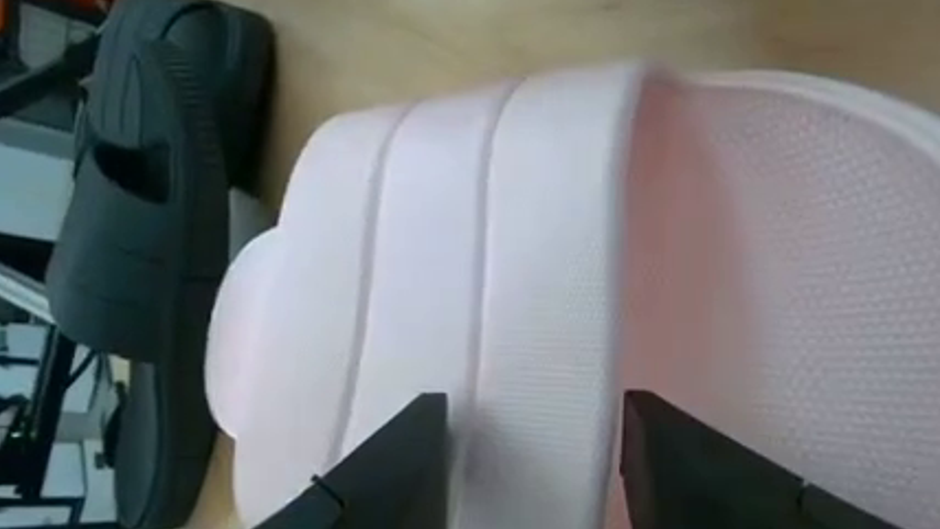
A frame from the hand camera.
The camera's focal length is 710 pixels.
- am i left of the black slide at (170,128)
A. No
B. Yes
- A.
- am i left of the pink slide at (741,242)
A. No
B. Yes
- B.
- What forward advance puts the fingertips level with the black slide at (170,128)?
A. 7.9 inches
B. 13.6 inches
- A.
